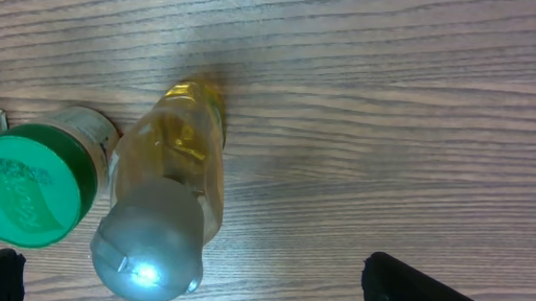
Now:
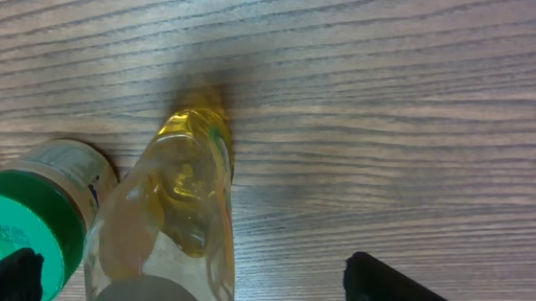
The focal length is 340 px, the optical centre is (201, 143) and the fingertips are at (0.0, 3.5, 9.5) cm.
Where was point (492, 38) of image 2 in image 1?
[450, 34]
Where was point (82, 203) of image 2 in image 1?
[94, 156]
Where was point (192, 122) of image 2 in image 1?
[193, 89]
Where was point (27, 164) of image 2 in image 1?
[49, 120]
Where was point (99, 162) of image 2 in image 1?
[108, 127]
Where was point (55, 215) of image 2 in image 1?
[74, 161]
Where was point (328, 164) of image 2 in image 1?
[308, 138]
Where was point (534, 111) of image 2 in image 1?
[482, 99]
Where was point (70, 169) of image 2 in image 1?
[85, 128]
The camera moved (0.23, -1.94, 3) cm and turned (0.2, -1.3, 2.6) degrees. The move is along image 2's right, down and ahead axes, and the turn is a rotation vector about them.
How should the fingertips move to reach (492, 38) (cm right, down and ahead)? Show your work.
In image 1: (450, 34)
Lens distortion: small
With the camera's turn undone = (450, 34) rotated by (-0.2, 1.3, -2.6) degrees = (456, 22)
Parallax in x = 456 − 492 = -36 px
Pixels from centre = 456 − 201 = 255 px
Depth = (focal length × move right − pixels from centre × move ahead) ÷ parallax = (340 × 0.23 − 255 × 3) ÷ (-36) = (78.2 − 765) ÷ (-36) = -686.8 ÷ (-36) = 19.1 cm
Right of the camera ≈ 16.6 cm
Down from the camera ≈ -6.0 cm
Offset = (right, down, depth) − fingertips = (16.6, -6.0, 19.1) − (0.0, 3.5, 9.5) = (16.6, -9.5, 9.6) cm
Would the fingertips close on that exact spot? no
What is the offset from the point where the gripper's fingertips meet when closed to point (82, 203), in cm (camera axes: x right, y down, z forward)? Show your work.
In image 1: (94, 156)
Lens distortion: small
With the camera's turn undone = (94, 156) rotated by (-0.2, 1.3, -2.6) degrees = (103, 162)
Parallax in y = 162 − 203 = -41 px
Pixels from centre = 162 − 143 = 19 px
Depth = (focal length × move down − pixels from centre × move ahead) ÷ parallax = (340 × (-1.94) − 19 × 3) ÷ (-41) = (-659.6 − 57) ÷ (-41) = -716.6 ÷ (-41) = 17.5 cm
Right of the camera = (x − centre x) × depth ÷ focal length = (82 − 201) × 17.5 ÷ 340 = -6.1 cm
Down from the camera = (y − centre y) × depth ÷ focal length = (203 − 143) × 17.5 ÷ 340 = 3.1 cm
Offset = (right, down, depth) − fingertips = (-6.1, 3.1, 17.5) − (0.0, 3.5, 9.5) = (-6.1, -0.4, 8.0) cm
Would the fingertips close on that exact spot? no
